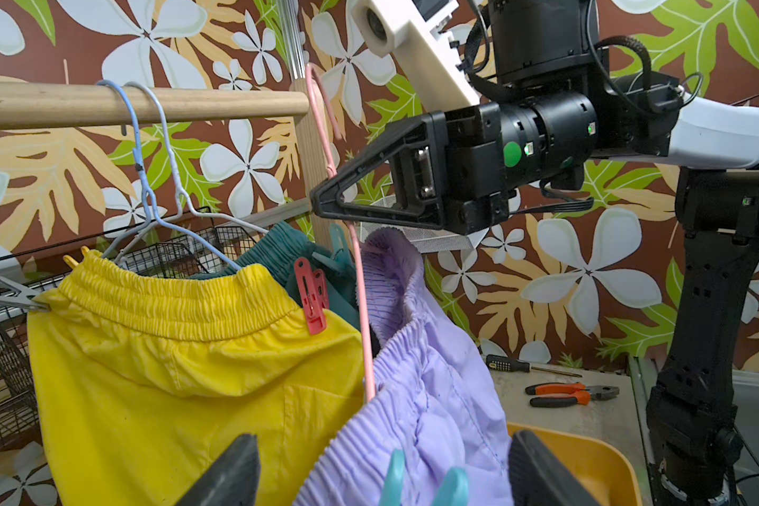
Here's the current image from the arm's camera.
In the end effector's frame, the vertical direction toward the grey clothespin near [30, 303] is down.
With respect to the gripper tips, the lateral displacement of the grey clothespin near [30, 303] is 36.2 centimeters to the left.
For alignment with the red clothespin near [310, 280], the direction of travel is left.
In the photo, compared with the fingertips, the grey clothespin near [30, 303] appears higher.
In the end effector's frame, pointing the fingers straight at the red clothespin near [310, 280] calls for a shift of 5.7 centimeters to the left and 5.0 centimeters down.
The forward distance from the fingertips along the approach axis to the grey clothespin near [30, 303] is 23.7 centimeters.
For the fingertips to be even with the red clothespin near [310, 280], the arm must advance 16.3 centimeters.
